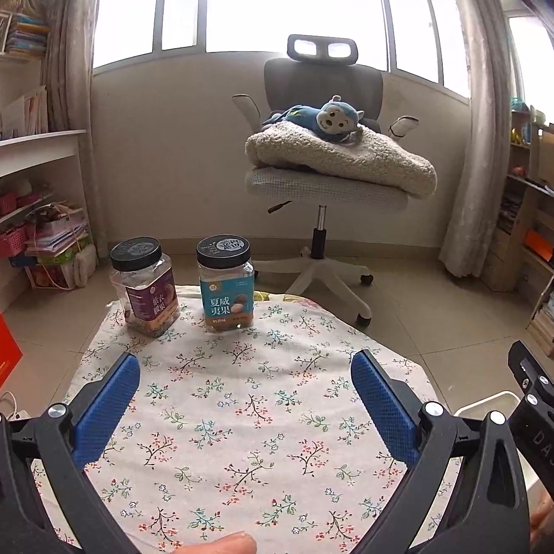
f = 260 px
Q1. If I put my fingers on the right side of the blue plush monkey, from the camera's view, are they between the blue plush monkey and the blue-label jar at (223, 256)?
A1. no

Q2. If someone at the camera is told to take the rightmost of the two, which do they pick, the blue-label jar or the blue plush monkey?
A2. the blue plush monkey

